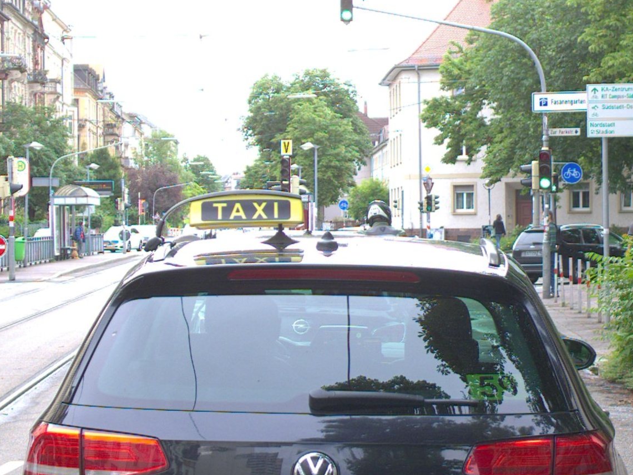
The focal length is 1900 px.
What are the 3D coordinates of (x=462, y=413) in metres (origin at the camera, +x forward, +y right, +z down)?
(4.65, 0.36, 0.43)

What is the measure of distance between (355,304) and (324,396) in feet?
0.84

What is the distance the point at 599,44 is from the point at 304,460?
5230 centimetres

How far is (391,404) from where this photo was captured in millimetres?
4737

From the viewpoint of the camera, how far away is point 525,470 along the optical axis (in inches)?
187

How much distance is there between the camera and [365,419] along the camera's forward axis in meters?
4.75

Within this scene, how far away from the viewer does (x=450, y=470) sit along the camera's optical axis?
15.5 ft

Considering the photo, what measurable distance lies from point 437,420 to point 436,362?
16 centimetres

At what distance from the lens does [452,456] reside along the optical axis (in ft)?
15.5

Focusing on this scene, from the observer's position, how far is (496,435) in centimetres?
471

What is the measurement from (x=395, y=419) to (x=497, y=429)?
0.26 metres

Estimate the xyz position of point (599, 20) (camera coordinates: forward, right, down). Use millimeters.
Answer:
(57152, 8512, -6490)

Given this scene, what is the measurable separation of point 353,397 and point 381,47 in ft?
228

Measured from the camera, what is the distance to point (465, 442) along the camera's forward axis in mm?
4725

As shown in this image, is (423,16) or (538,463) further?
(423,16)

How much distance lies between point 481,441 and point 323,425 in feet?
1.31

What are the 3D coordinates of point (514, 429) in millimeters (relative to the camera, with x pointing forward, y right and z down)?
(4788, 498, 482)

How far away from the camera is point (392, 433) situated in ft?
15.6

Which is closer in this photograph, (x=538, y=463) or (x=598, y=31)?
(x=538, y=463)

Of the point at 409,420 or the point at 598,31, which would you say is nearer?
the point at 409,420

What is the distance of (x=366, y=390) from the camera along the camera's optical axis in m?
4.79

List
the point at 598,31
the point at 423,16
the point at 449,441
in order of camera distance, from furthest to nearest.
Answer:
the point at 598,31 > the point at 423,16 > the point at 449,441

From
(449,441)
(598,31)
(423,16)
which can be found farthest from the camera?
(598,31)
